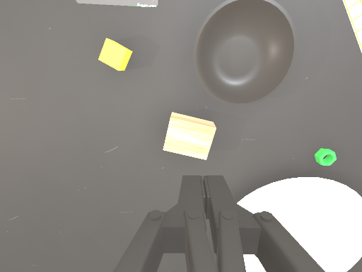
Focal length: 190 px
So how far away from us is the block at 114,54 in this picture? Tell me briefly. The camera is 19.6 cm from the block at 114,54.
Estimate depth: the plate at 313,219. Tell me briefly. Its depth is about 28.4 cm.
So which is further, point 88,22 or the nut at 327,158? Tell me briefly. It's the nut at 327,158.
What distance is point 321,48 from the camera at? Tell me briefly. Looks like 21.1 cm.
